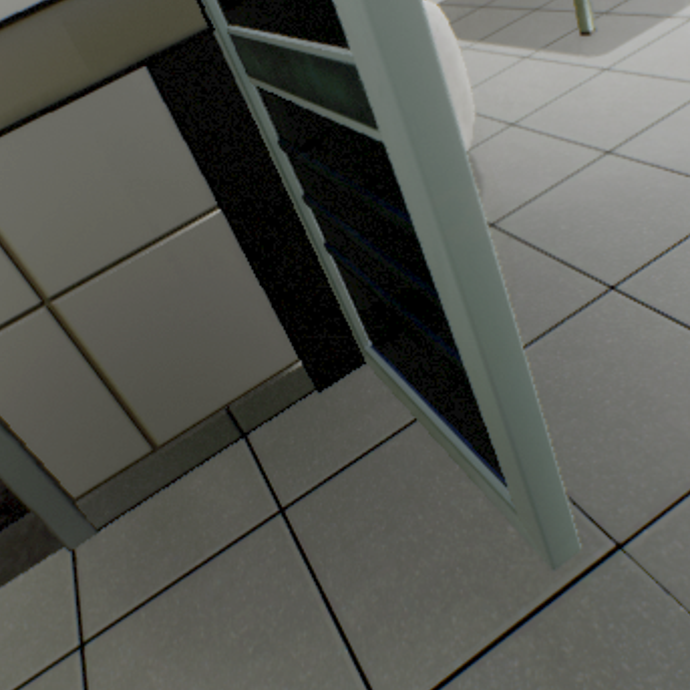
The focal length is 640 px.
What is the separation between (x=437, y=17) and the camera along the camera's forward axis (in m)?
2.02

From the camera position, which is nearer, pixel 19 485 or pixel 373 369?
pixel 19 485

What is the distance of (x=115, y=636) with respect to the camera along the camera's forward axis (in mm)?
1479

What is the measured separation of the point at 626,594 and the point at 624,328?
636 millimetres

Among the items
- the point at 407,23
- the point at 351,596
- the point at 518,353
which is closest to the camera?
the point at 407,23

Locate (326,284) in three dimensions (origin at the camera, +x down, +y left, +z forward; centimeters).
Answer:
(-16, 5, 164)

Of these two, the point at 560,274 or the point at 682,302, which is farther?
the point at 560,274

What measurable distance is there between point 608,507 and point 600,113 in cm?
164

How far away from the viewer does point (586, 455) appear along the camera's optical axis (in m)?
1.39

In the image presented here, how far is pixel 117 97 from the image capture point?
123cm

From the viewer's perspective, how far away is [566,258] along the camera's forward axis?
1.84m

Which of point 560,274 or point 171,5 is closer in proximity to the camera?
point 171,5

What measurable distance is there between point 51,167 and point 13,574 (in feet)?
3.49

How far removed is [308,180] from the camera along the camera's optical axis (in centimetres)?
134

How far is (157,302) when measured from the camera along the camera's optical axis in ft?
4.91

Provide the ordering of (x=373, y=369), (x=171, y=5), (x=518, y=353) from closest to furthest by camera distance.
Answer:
(x=518, y=353) < (x=171, y=5) < (x=373, y=369)

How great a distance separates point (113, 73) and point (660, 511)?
1309 millimetres

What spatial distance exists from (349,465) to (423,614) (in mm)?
389

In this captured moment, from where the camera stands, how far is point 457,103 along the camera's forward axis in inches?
78.7

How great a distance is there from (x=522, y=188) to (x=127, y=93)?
4.64 feet

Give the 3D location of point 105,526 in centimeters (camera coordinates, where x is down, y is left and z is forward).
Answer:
(45, 61, 172)

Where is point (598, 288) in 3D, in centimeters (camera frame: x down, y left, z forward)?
(-16, -66, 172)

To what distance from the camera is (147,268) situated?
4.74ft
